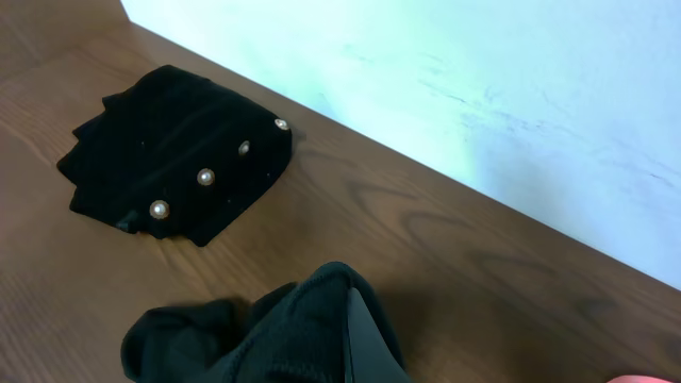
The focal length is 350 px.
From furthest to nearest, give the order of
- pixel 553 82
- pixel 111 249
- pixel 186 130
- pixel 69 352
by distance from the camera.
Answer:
pixel 186 130 → pixel 111 249 → pixel 69 352 → pixel 553 82

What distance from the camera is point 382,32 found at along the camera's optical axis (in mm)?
442

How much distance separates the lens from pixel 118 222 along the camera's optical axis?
0.447m

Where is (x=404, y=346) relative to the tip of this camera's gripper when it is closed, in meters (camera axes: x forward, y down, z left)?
(-0.031, -0.006, -0.013)

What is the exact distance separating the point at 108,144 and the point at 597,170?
0.650 meters

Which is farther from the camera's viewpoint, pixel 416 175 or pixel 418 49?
pixel 416 175

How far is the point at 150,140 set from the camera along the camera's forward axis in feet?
1.662

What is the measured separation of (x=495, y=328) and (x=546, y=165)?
0.688ft

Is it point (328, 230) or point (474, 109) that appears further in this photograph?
point (328, 230)

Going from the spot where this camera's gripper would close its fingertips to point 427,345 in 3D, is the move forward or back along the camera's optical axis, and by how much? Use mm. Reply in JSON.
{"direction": "forward", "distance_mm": 303}

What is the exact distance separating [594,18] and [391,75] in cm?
23.3

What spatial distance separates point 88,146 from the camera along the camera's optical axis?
0.506 meters

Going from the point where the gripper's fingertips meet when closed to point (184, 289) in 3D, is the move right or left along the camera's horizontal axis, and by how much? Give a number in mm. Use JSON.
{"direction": "left", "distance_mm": 193}

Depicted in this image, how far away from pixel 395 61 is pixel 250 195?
27.7 cm

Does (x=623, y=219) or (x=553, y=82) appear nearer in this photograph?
(x=553, y=82)

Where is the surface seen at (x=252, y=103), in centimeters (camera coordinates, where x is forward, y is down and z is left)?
(55.2, -13.7, 13.5)

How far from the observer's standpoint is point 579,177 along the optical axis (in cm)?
41.3

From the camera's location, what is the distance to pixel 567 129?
383 millimetres

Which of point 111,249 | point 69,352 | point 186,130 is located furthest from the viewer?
point 186,130

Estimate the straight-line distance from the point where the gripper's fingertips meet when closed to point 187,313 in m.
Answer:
0.366

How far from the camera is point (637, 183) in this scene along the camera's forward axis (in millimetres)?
377

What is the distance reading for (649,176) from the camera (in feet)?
1.197

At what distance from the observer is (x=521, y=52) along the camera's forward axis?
14.15 inches

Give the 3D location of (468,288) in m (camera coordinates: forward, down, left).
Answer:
(0.438, 0.126, -0.167)

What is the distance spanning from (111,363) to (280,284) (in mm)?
204

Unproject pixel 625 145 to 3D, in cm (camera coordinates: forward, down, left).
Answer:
(35.9, -4.7, -30.3)

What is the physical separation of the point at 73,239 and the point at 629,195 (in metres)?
0.708
